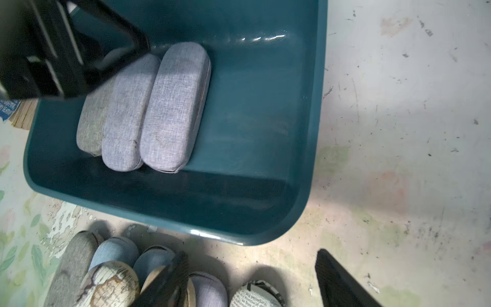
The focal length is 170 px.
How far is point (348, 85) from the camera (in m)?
0.201
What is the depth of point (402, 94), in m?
0.185
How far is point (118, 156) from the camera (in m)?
0.228
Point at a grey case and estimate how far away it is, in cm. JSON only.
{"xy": [176, 105], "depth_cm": 21.0}
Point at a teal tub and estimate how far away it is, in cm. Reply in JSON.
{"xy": [236, 198], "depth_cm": 20.7}
